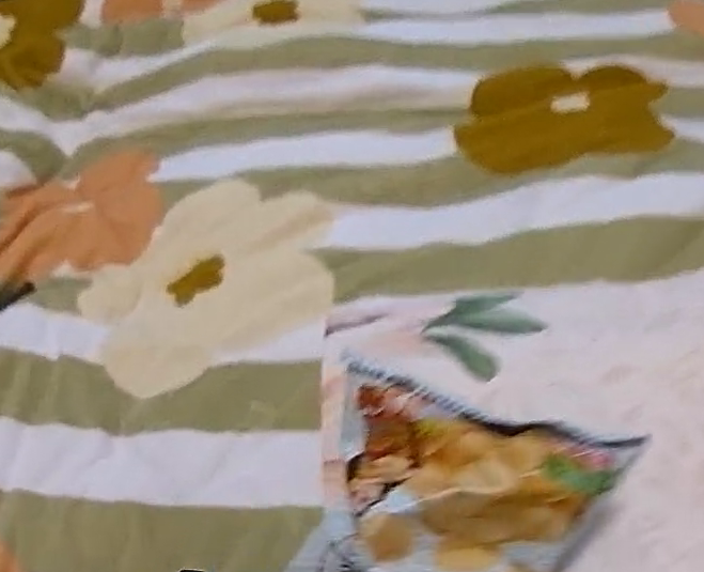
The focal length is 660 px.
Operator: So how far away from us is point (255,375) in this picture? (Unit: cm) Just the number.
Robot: 59.5
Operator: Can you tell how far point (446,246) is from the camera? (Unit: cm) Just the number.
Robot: 65.5
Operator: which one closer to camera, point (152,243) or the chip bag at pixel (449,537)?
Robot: chip bag at pixel (449,537)
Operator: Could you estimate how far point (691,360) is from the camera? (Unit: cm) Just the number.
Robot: 31.4
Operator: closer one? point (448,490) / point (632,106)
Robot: point (448,490)
